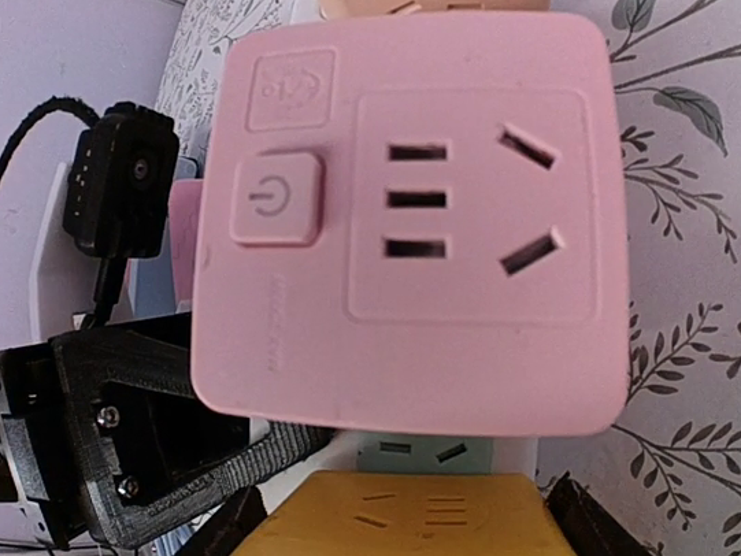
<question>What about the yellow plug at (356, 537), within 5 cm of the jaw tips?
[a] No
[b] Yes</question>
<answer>[b]</answer>
